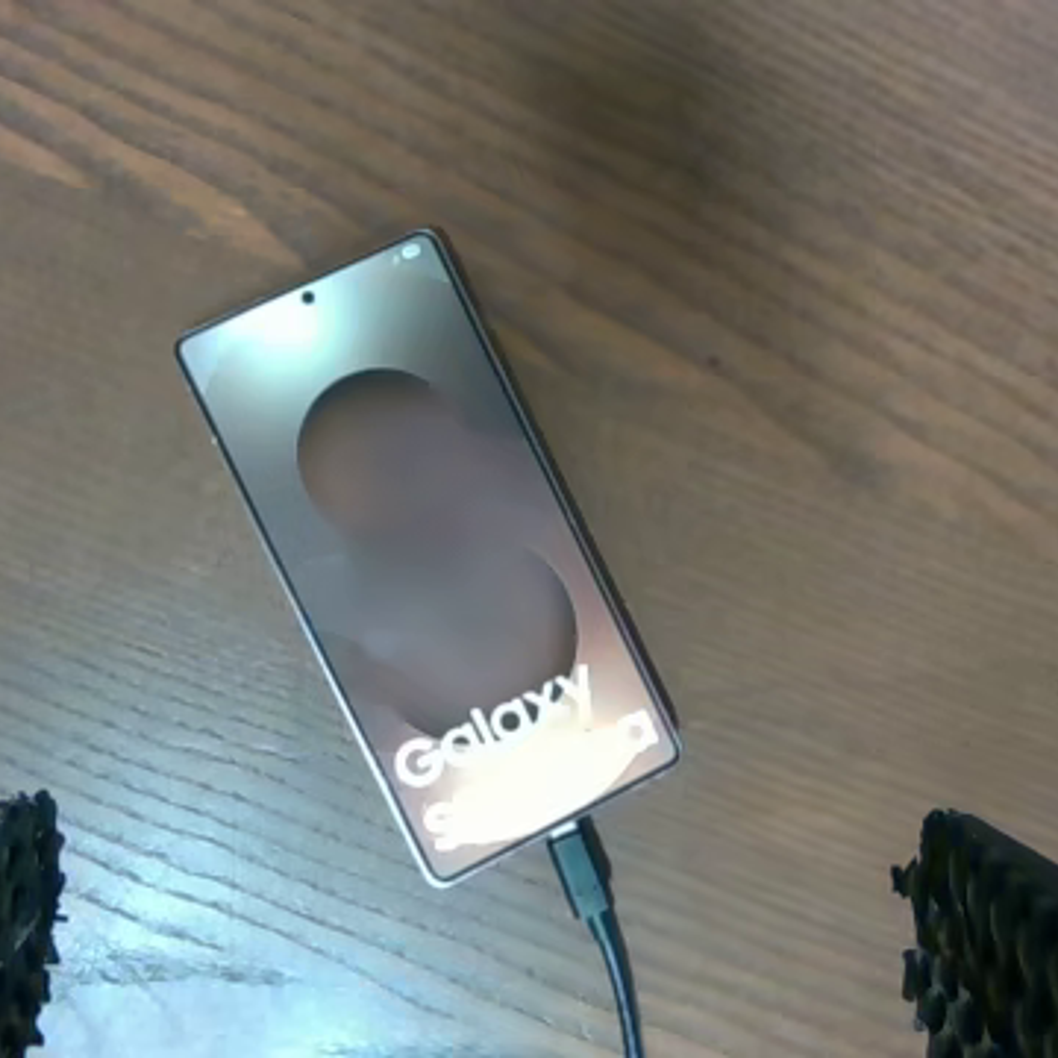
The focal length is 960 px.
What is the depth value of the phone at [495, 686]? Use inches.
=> 10.2 inches from the camera.
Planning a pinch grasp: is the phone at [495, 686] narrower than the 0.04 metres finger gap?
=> no
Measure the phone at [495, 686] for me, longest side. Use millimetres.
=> I make the phone at [495, 686] about 161 millimetres.
